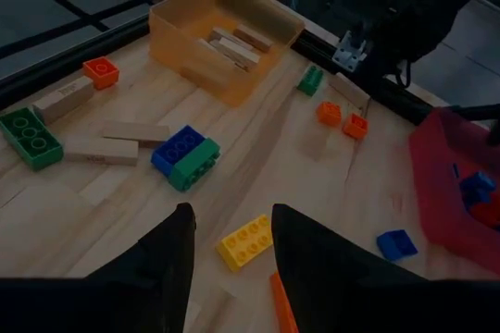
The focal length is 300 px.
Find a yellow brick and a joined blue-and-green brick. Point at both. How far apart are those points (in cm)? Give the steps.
Yellow brick: at (246, 242), depth: about 30.1 cm
Joined blue-and-green brick: at (186, 157), depth: about 32.5 cm
Difference across the image: about 10.7 cm
Depth difference = 32.5 - 30.1 = 2.4 cm
Total distance = sqrt(difference across the image^2 + depth difference^2) = sqrt(10.7^2 + 2.4^2) = 11.0 cm
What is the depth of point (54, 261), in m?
0.255
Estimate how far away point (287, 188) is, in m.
0.389
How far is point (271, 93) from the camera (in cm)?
50.4
